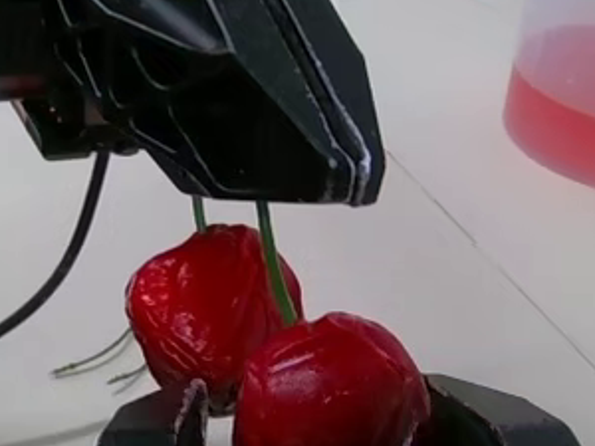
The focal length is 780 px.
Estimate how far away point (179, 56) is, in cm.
9.0
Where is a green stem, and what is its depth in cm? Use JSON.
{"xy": [276, 270], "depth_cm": 10.4}
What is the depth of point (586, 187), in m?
0.48
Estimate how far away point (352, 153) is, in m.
0.08
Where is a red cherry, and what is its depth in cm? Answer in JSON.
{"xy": [201, 308], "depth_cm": 10.1}
